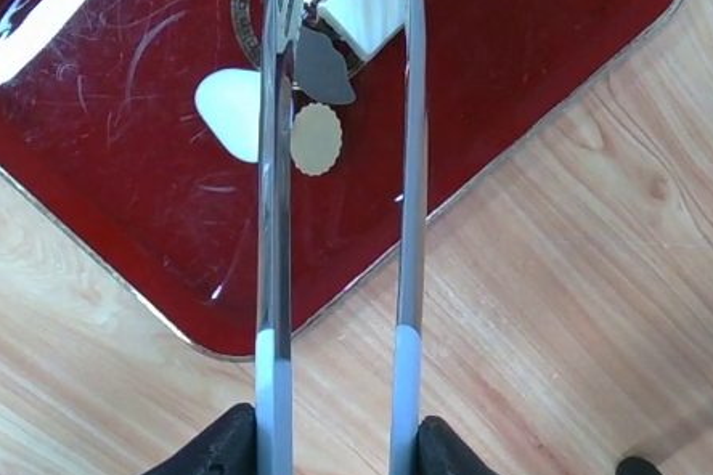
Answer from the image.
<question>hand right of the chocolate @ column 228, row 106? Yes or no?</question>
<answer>Yes.</answer>
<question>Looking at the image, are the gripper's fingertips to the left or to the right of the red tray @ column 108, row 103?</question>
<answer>Right.</answer>
